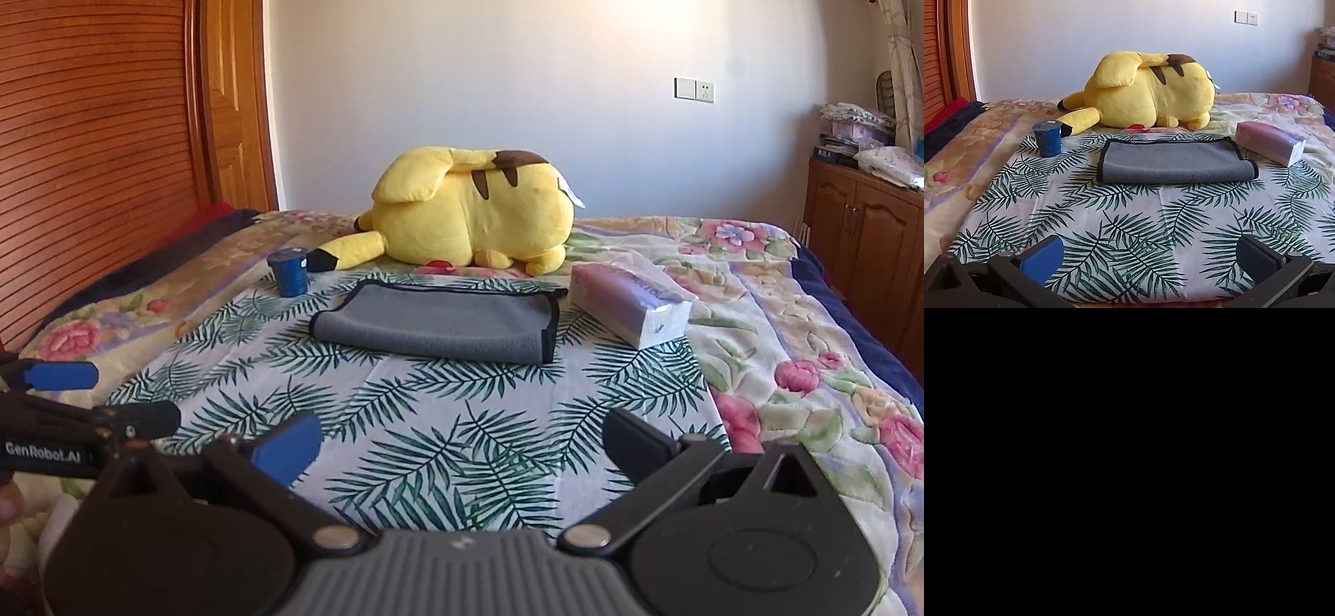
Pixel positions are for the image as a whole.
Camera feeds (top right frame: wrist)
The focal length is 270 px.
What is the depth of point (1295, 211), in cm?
38.6
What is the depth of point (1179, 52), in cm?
155.9
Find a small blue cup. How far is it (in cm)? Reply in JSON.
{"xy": [1047, 139], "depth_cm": 50.9}
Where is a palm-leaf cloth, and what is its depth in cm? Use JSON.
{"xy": [1149, 225], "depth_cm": 35.8}
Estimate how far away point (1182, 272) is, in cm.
28.2
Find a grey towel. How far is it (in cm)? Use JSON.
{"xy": [1174, 162], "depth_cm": 49.5}
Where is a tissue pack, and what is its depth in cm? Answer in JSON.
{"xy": [1269, 141], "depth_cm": 53.3}
